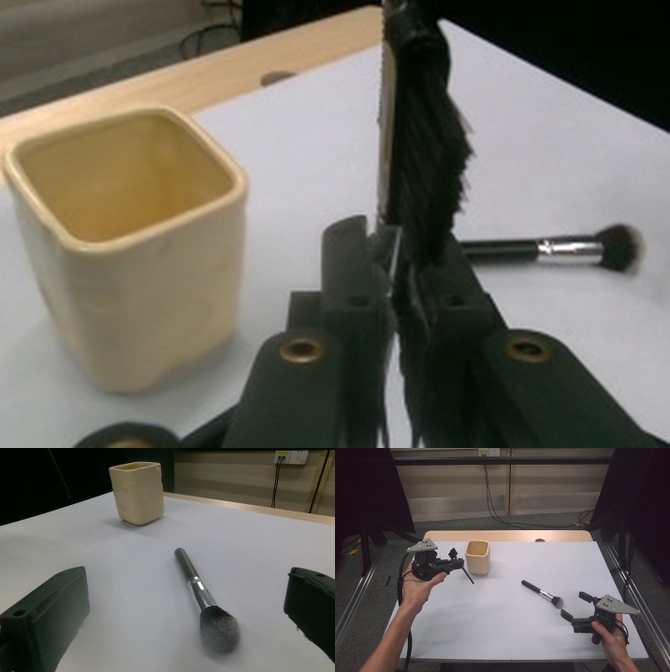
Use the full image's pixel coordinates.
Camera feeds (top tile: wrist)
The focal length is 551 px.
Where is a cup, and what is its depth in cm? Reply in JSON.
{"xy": [130, 239], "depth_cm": 19.9}
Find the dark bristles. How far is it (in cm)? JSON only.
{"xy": [421, 140], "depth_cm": 8.0}
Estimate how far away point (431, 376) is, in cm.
7.8
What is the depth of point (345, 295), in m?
0.082
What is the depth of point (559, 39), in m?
1.080
